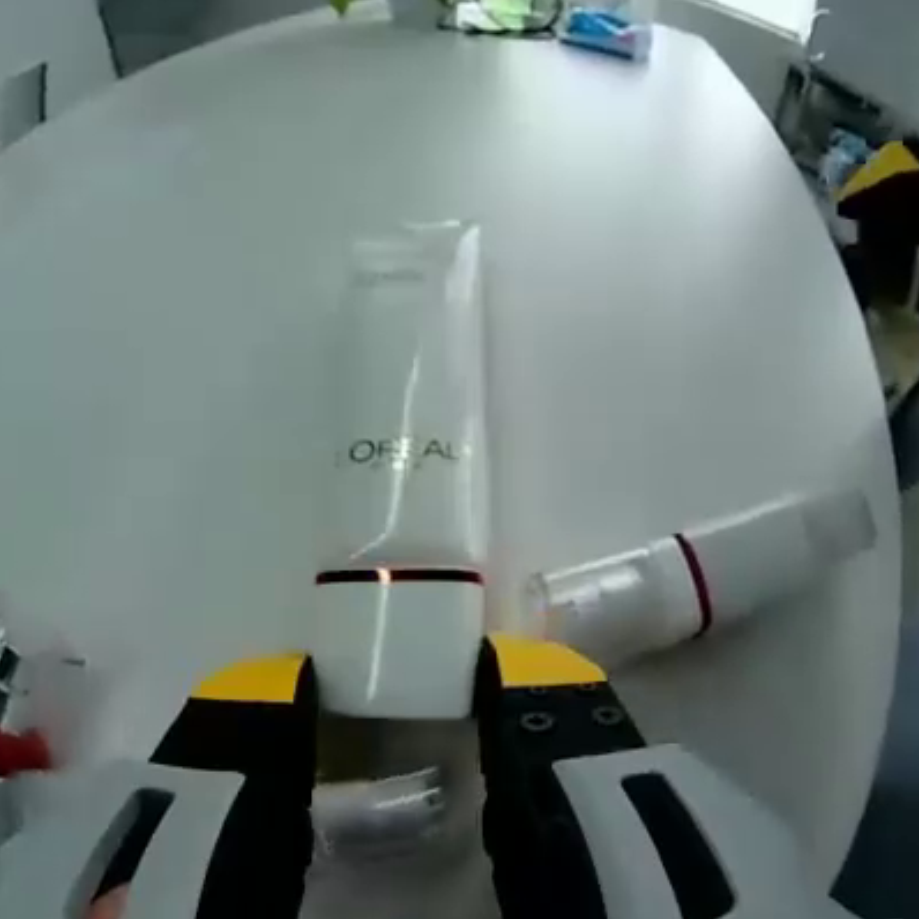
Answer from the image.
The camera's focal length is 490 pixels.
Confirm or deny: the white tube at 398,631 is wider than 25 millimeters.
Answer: Yes.
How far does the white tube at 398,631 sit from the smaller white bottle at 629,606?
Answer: 55 millimeters.
